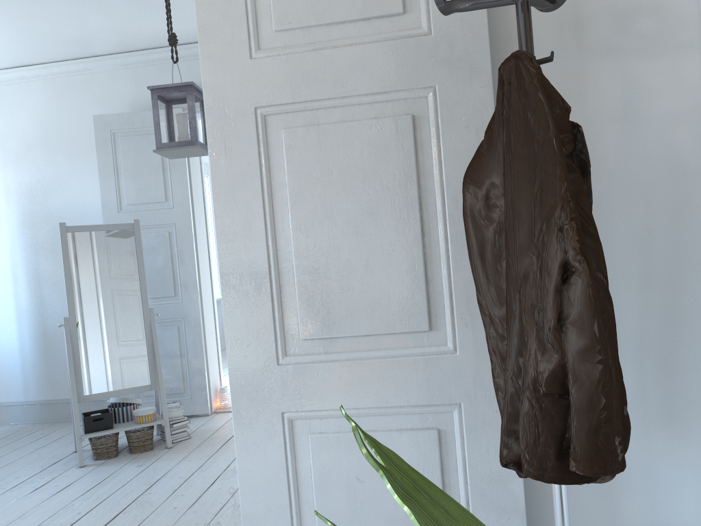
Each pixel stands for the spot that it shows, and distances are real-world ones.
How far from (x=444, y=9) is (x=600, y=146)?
50 centimetres

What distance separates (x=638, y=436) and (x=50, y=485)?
10.3 ft

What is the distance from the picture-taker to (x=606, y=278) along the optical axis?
3.30 feet

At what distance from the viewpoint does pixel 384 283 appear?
139 cm

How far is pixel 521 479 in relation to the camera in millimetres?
1368

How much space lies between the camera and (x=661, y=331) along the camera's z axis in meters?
1.40

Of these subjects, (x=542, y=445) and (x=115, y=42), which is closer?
(x=542, y=445)

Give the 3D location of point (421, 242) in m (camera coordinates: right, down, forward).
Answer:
(0.16, -0.07, 1.38)

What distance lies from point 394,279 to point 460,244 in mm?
168

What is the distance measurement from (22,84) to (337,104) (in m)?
4.45

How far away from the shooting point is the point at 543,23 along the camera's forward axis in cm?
140

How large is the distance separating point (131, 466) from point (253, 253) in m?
2.68

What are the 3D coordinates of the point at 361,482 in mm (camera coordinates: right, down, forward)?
(25, 486, 1416)

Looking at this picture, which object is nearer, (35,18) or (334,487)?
(334,487)

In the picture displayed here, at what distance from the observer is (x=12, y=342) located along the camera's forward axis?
4.93 metres

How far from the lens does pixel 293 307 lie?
1.43 meters

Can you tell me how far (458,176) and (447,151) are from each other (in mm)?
61

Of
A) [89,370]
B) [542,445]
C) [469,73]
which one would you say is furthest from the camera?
[89,370]

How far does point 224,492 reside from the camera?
10.0 ft

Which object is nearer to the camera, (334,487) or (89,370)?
(334,487)

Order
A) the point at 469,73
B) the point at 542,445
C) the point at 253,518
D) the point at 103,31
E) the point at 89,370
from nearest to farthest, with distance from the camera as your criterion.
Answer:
the point at 542,445, the point at 469,73, the point at 253,518, the point at 89,370, the point at 103,31

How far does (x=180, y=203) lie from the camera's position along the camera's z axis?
459 cm

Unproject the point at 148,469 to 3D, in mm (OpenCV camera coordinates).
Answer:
(-1167, 1126, 3502)
